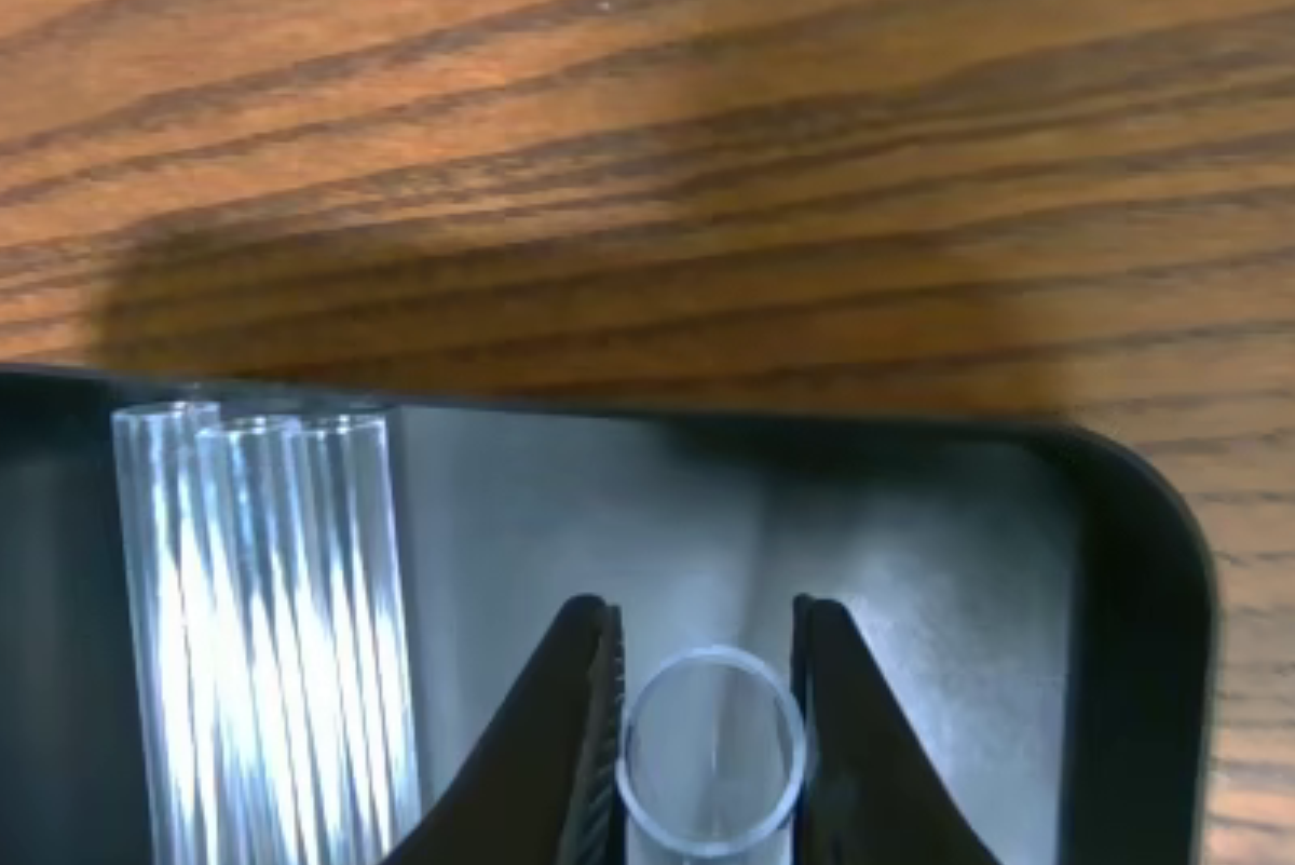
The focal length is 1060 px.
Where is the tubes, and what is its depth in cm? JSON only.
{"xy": [276, 617], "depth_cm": 18.5}
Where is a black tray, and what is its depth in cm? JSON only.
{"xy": [1141, 681], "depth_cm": 14.7}
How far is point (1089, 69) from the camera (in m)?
0.160
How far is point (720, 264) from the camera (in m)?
0.173
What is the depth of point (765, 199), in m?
0.171
